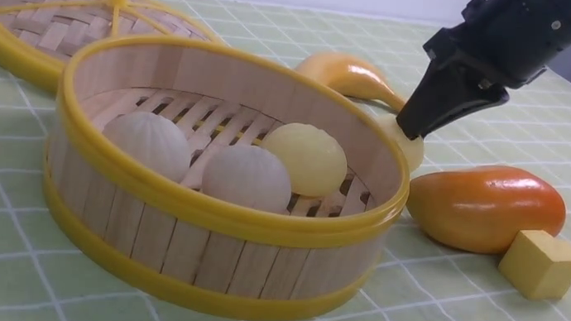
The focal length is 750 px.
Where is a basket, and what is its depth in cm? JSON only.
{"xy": [242, 263], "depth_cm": 37.9}
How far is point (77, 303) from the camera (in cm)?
37.5
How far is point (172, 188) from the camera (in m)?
0.364
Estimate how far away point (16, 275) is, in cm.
37.7
